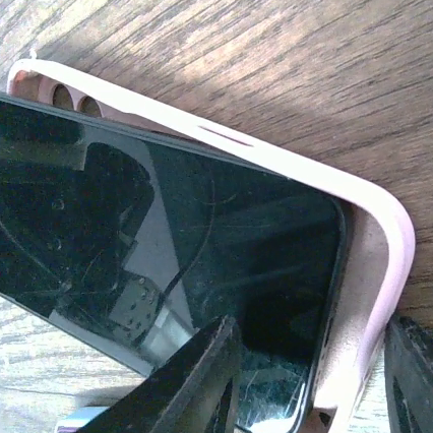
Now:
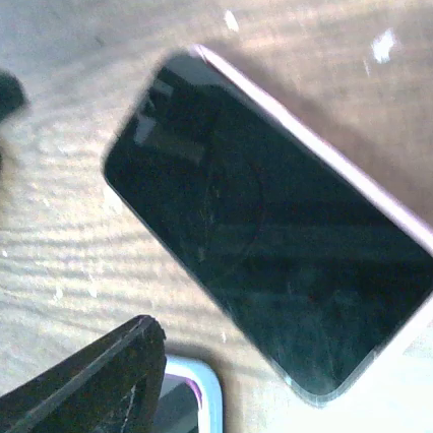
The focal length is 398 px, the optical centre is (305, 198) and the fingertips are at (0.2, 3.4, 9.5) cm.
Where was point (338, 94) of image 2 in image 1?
[176, 42]
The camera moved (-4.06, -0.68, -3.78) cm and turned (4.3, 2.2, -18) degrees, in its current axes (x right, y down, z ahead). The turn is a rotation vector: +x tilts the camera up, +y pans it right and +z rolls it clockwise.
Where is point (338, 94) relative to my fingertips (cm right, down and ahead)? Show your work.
Match in image 1: (176, 42)
Lens distortion: small
Corrected for the turn = (176, 42) rotated by (-4.3, -2.2, 18) degrees = (212, 40)
Disparity in x = 212 − 338 = -126 px
Pixels from centre = 212 − 305 = -93 px
Depth = (focal length × move right − pixels from centre × move ahead) ÷ disparity = (398 × (-4.06) − (-93) × (-3.78)) ÷ (-126) = (-1615.88 − 351.54) ÷ (-126) = -1967.42 ÷ (-126) = 15.6 cm
Right of the camera = (x − centre x) × depth ÷ focal length = (338 − 305) × 15.6 ÷ 398 = 1.3 cm
Down from the camera = (y − centre y) × depth ÷ focal length = (94 − 198) × 15.6 ÷ 398 = -4.1 cm
From the fingertips = (right, down, depth) − fingertips = (1.3, -4.1, 15.6) − (0.2, 3.4, 9.5) = (1.1, -7.5, 6.1) cm
Between the fingers? no
